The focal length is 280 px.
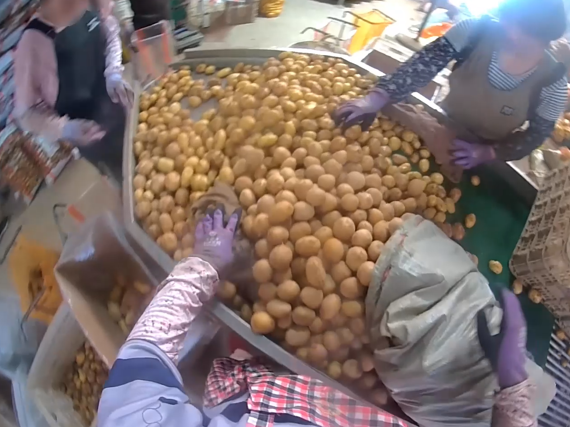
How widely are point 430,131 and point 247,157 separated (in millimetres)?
618

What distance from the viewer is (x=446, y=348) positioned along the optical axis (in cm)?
36.5

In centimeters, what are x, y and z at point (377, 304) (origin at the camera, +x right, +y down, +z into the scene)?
(16.5, 16.6, 46.7)

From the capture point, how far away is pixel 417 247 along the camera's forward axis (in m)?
0.485

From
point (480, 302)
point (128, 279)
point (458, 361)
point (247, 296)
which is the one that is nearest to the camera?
point (458, 361)

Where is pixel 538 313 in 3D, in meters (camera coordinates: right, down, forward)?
(0.816, 0.316, 0.575)

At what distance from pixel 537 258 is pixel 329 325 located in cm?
62.9

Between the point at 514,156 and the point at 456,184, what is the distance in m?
0.249

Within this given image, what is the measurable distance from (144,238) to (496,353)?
71.9 centimetres

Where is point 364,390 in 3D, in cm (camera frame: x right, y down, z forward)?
(14.9, 36.2, 46.5)

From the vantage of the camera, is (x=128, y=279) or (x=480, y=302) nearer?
(x=480, y=302)

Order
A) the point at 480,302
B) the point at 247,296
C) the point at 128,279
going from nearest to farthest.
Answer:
the point at 480,302 < the point at 247,296 < the point at 128,279

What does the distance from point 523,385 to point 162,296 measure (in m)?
0.557

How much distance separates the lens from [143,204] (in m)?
0.629

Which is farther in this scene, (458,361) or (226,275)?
(226,275)

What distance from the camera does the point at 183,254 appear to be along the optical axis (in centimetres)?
61.9

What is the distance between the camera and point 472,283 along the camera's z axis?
45.6 centimetres

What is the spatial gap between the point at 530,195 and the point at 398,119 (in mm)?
677

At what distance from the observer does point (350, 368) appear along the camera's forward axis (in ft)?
1.614

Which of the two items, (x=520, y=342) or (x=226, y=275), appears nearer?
(x=520, y=342)

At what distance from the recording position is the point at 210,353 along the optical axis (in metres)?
1.184

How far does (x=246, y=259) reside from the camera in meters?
0.567

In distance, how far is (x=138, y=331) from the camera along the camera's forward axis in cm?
32.6
